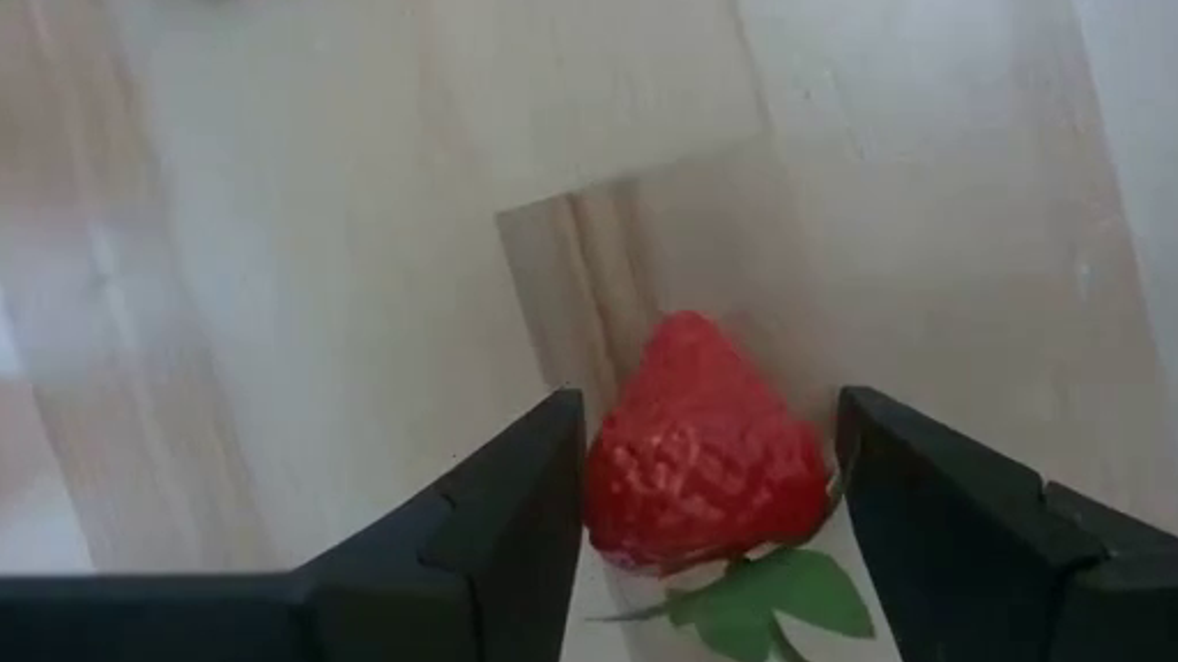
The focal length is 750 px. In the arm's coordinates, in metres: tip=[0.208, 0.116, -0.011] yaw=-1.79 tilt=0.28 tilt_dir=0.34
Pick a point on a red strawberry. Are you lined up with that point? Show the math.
Red strawberry: pixel (709, 474)
Where the gripper would land: (715, 414)
Gap right in the picture: about 0.000 m
Gap up in the picture: about -0.002 m
Picture right, in the arm's axes = (cos(yaw), sin(yaw)) = (cos(-1.79), sin(-1.79)) = (-0.217, -0.976)
Picture up, in the arm's axes = (-sin(yaw), cos(yaw)) = (0.976, -0.217)
Move = gap right * picture right + gap up * picture up = 0.000 * (-0.217, -0.976) + (-0.002) * (0.976, -0.217) = (-0.002, 0.000) m
Target = tip + move = (0.208, 0.116) + (-0.002, 0.000) = (0.206, 0.116) m
Distance to move = sqrt((-0.002)^2 + 0.000^2) = 0.002 m
Lined up (within 0.02 m)? 0.002 < 0.02, so yes
